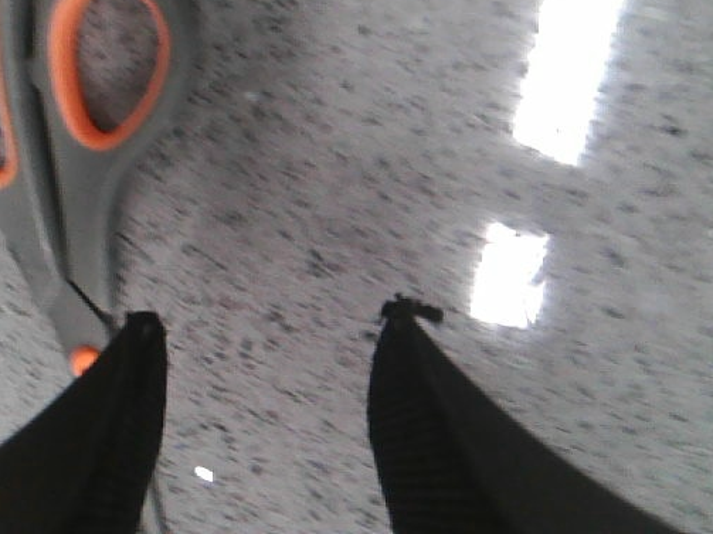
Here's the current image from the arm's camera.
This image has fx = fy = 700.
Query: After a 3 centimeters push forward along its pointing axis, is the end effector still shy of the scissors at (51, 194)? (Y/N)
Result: Y
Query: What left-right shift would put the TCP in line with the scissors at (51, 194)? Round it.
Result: Left 0.06 meters
